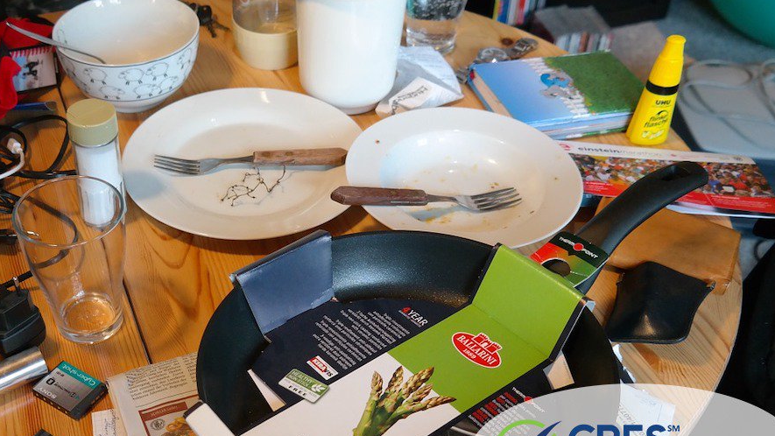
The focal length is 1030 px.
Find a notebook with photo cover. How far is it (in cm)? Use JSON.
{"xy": [561, 91], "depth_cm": 115.8}
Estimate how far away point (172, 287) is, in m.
0.950
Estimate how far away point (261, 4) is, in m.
1.239
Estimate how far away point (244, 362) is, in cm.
85.4
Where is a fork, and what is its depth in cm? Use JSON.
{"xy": [257, 159], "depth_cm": 105.7}
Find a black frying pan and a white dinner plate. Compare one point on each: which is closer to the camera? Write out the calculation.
Black frying pan: at (436, 284), depth: about 90.1 cm
White dinner plate: at (224, 183), depth: about 104.6 cm
Depths: 90.1 < 104.6
Closer to the camera: black frying pan
